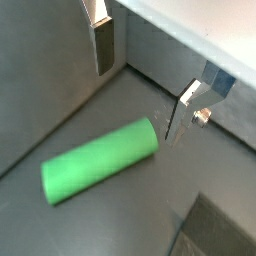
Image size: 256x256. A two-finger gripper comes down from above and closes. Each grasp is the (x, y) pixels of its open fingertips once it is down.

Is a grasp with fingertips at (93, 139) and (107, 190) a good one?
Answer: Yes

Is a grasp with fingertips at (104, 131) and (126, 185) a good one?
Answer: Yes

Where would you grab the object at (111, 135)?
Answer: [[93, 132], [108, 200]]

